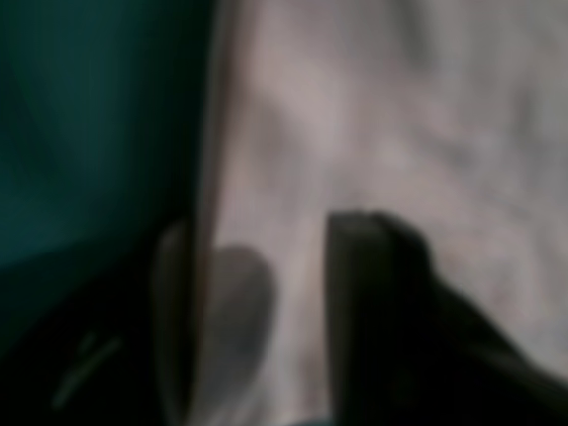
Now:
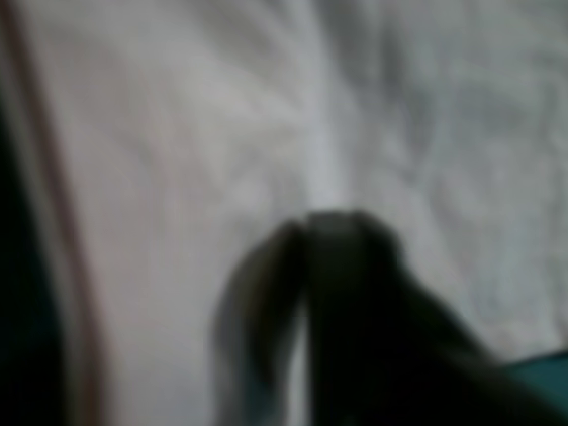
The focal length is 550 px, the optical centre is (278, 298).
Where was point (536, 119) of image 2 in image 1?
out of view
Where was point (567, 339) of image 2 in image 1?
out of view
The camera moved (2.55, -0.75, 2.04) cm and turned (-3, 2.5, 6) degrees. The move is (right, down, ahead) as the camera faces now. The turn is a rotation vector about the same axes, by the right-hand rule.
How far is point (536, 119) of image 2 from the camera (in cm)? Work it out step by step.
Same point in image 1: out of view, so can't triangulate
Estimated depth ≈ 14.8 cm
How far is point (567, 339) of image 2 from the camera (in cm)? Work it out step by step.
Same point in image 1: out of view, so can't triangulate
Estimated depth ≈ 16.1 cm
